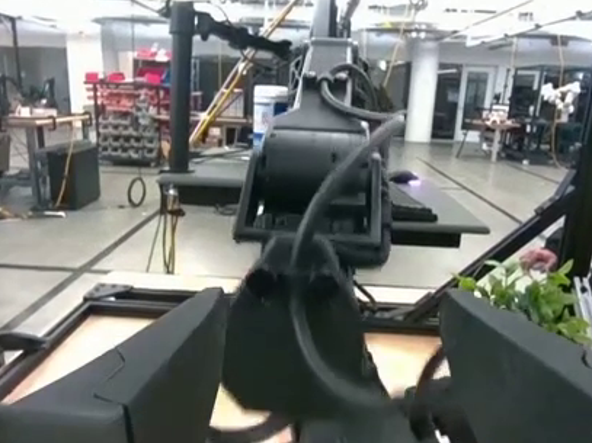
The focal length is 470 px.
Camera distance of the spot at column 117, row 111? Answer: About 441.5 cm.
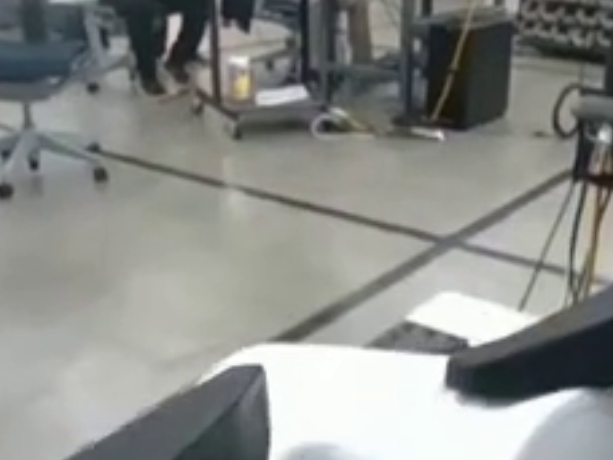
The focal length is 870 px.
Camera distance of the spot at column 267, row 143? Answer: About 404.2 cm.
